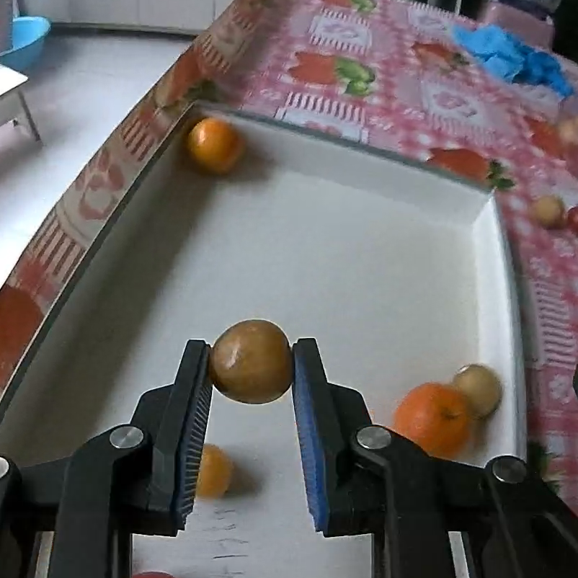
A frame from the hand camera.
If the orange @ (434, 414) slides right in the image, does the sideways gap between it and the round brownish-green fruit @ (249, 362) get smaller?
no
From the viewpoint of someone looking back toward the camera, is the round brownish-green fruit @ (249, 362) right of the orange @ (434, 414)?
yes
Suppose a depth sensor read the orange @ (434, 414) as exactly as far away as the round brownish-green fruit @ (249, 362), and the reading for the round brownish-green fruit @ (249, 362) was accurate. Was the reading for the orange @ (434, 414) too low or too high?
too low
